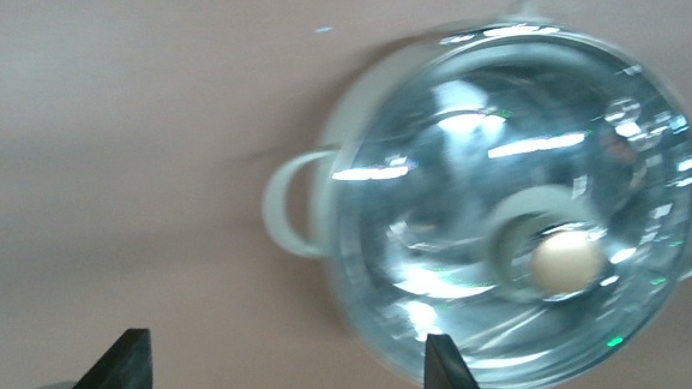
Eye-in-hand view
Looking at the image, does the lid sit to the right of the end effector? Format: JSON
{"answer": true}
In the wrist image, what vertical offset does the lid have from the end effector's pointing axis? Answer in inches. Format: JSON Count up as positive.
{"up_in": 1.6}
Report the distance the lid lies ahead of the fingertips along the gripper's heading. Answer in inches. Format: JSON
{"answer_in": 4.9}
